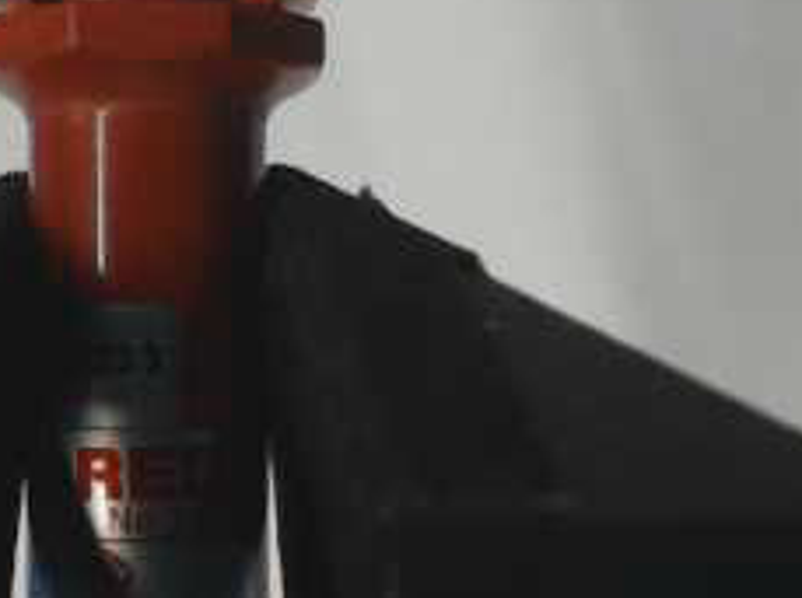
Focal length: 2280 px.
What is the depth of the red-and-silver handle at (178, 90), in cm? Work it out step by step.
Actual size: about 1.9 cm
Edge pixels: (1, 90), (285, 90)
Size in the image = 285 - 1 = 284 px
Distance from the camera = focal length * actual size / size in the image = 2280 * 1.9 / 284 = 15.3 cm
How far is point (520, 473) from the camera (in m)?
0.090
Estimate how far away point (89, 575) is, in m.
0.146
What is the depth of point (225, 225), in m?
0.151
